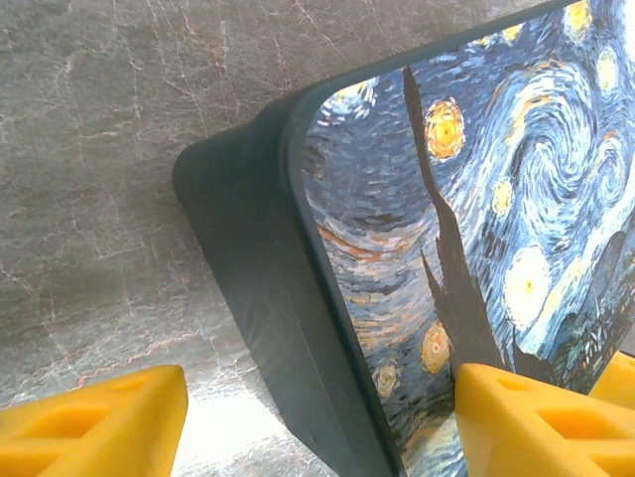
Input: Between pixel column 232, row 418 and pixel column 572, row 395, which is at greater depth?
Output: Pixel column 232, row 418 is the more distant one.
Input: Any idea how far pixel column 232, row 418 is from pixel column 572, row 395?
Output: approx 11.0 centimetres
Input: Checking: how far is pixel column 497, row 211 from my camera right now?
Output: 9.5 centimetres.
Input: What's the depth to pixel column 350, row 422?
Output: The camera is 8.6 centimetres from pixel column 350, row 422.
